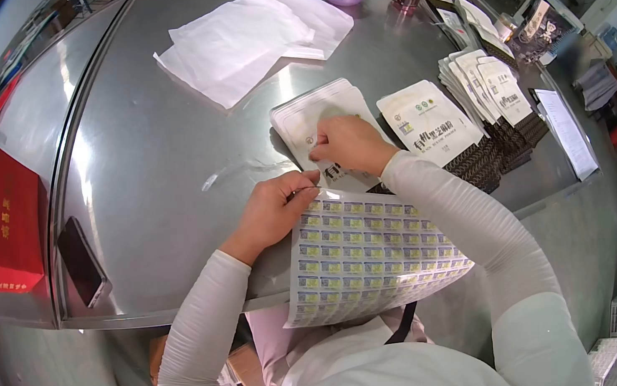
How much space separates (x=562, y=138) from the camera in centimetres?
45.9

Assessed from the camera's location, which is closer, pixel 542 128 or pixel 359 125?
pixel 359 125

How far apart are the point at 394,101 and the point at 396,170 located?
20.2 centimetres

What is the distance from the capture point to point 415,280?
32.6 cm

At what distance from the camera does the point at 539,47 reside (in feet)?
1.657

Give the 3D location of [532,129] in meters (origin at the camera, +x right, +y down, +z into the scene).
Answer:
(0.494, -0.155, 0.403)

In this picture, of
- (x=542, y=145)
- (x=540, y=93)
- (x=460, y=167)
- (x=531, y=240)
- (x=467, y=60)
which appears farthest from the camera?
(x=542, y=145)

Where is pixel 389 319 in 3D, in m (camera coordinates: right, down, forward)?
(0.147, 0.237, 0.424)

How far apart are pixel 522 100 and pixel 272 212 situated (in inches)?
24.83

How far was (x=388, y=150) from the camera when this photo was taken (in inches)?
11.81

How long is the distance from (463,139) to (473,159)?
0.045m

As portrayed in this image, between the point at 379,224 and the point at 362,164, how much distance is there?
9.3 cm

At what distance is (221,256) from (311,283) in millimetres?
115

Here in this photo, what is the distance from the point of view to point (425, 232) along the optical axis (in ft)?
1.101

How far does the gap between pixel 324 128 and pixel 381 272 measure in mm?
205

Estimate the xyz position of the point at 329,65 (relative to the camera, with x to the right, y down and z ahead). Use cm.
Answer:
(3.4, -25.4, 46.9)

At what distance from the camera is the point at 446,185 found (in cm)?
24.7

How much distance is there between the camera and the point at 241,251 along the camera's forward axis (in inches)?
10.96

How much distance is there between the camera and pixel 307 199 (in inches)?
12.80

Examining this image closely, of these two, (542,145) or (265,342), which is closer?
(265,342)

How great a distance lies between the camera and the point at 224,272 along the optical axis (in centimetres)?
26.0

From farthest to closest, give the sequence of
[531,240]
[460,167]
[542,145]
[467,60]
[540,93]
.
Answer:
[542,145]
[540,93]
[467,60]
[460,167]
[531,240]

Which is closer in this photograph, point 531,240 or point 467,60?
point 531,240
